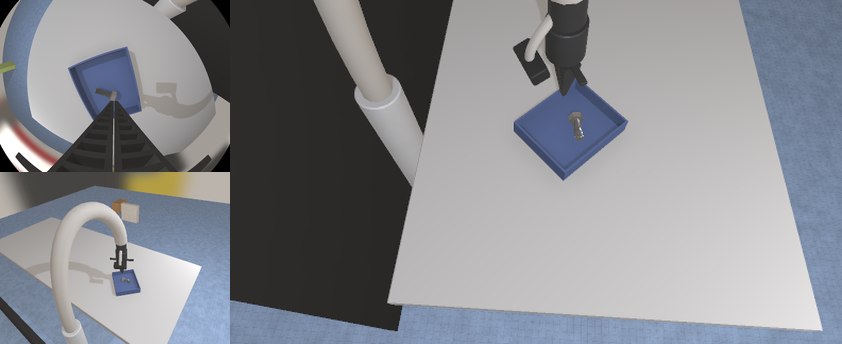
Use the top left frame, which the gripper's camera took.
**Question:** Ignoring left-right and up-down, how far ahead of the fingers along the gripper's axis is the tray? Round it. Tell me briefly.
**Answer:** Roughly 4 inches.

**Question:** is it lined up with the tray within 1.7 inches or not
**Answer:** Yes

**Question:** Is the gripper to the left of the bolt in the image?
**Answer:** No

**Question:** What advance is still needed to bring the fingertips level with the bolt? Round it. Tell me briefly.
**Answer:** Approx. 4 inches.

